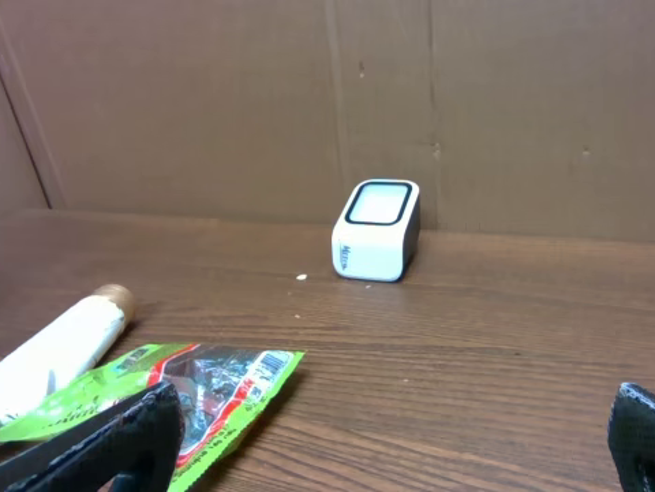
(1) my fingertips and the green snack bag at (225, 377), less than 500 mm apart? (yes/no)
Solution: Yes.
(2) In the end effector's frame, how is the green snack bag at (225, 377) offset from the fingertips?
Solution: Left: 135 mm, down: 172 mm and forward: 203 mm.
